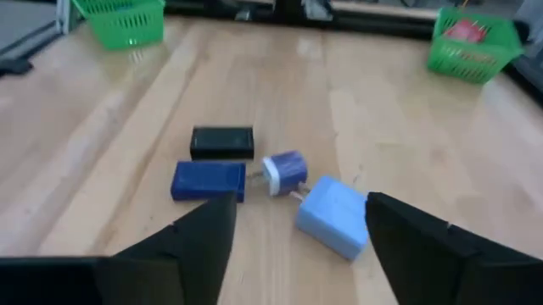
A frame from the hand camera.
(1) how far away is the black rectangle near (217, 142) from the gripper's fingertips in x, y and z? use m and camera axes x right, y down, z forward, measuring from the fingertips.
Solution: [-0.065, -0.030, 0.158]
